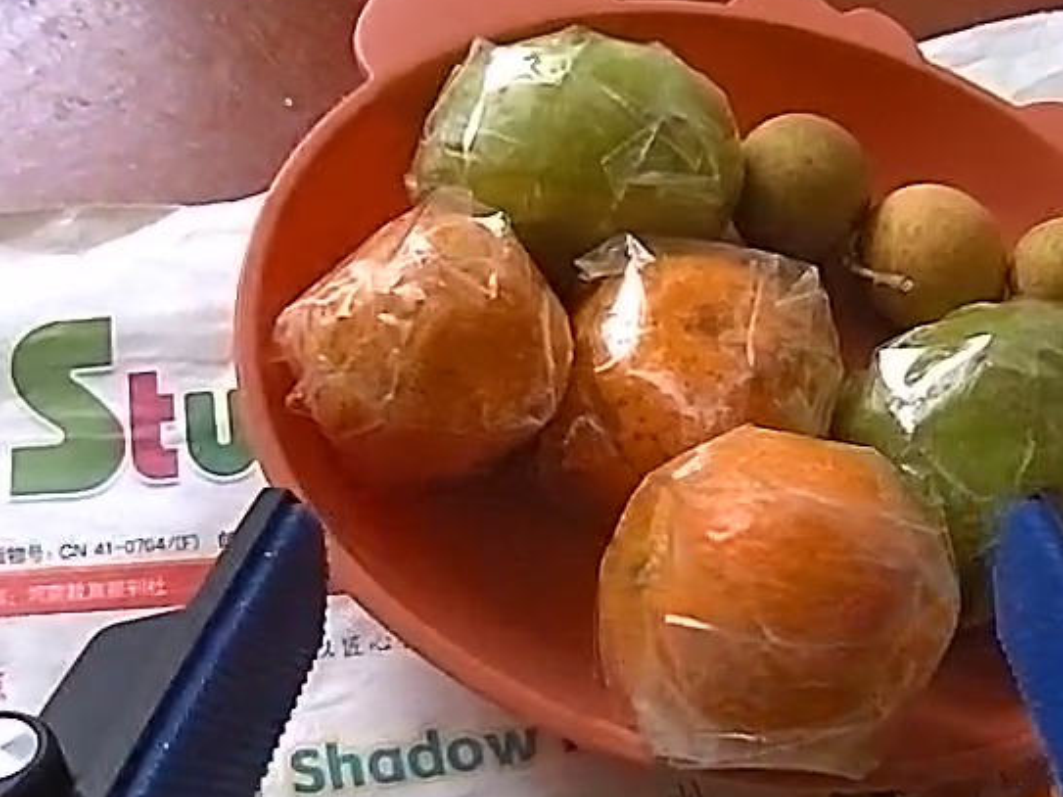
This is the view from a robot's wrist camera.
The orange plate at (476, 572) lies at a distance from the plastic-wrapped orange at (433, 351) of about 3.4 cm.
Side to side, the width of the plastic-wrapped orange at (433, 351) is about 3.5 cm.
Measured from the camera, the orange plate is 16.1 cm away.
